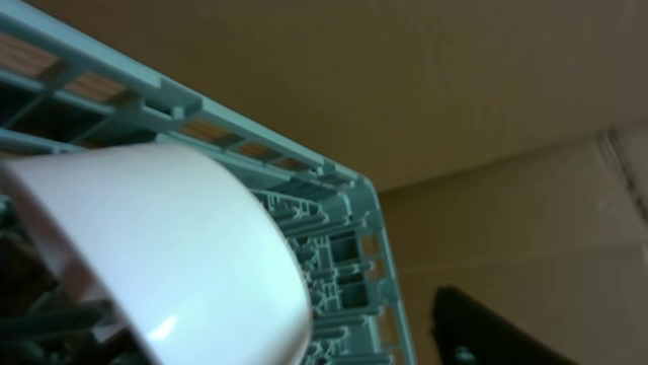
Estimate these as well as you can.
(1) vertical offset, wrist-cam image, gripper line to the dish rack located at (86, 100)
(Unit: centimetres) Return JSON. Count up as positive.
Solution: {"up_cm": 3.6}
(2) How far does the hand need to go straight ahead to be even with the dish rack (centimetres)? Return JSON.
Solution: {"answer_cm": 11.0}
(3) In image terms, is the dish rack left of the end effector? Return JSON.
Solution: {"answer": true}
